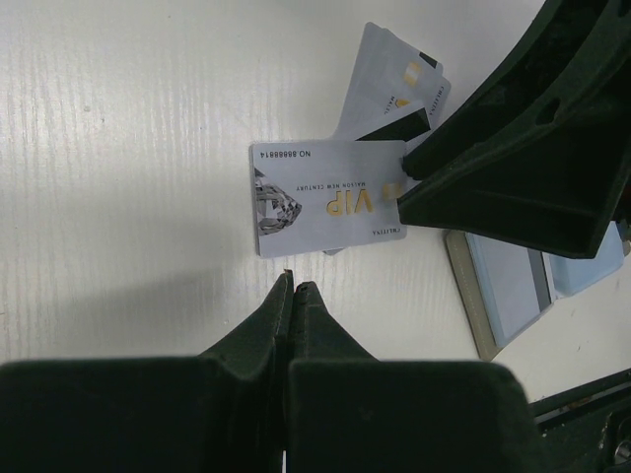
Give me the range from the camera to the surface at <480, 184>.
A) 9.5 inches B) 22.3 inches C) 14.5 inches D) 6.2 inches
D) 6.2 inches
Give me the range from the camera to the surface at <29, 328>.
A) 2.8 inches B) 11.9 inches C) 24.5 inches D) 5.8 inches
D) 5.8 inches
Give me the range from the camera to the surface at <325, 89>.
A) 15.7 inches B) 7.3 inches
B) 7.3 inches
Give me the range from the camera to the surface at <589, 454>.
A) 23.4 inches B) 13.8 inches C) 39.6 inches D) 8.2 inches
B) 13.8 inches
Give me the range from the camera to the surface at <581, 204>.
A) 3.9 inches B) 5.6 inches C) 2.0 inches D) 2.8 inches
B) 5.6 inches
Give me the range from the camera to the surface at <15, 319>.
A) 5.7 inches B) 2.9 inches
A) 5.7 inches
